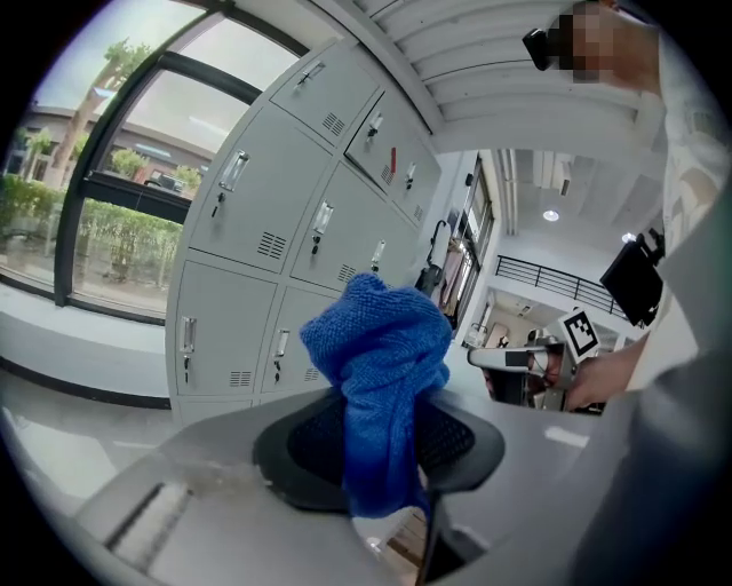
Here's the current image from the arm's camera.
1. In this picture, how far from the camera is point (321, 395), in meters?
0.082 meters.
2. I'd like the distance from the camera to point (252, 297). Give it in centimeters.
45.0 centimeters.
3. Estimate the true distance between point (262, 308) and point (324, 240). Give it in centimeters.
29.8 centimeters.
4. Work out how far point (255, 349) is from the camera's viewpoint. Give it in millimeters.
495 millimeters.
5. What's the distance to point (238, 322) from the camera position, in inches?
17.2 inches.
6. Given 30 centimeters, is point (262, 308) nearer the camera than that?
No.
